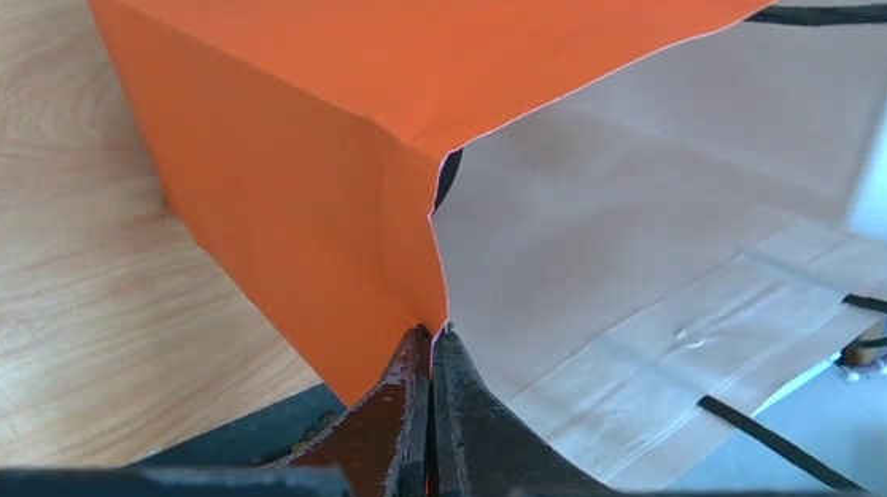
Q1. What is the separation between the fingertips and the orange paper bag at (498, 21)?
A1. around 3.1 inches

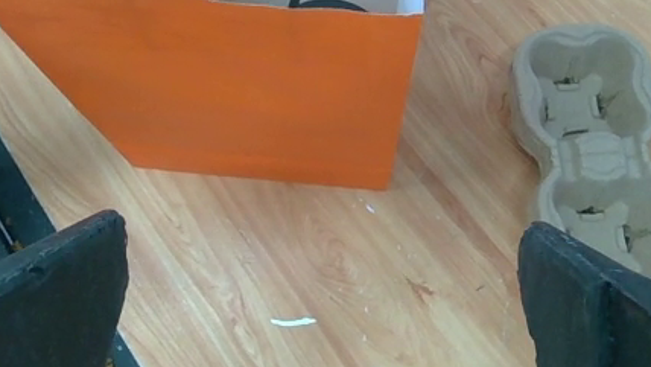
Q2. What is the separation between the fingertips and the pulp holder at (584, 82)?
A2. around 17.2 inches

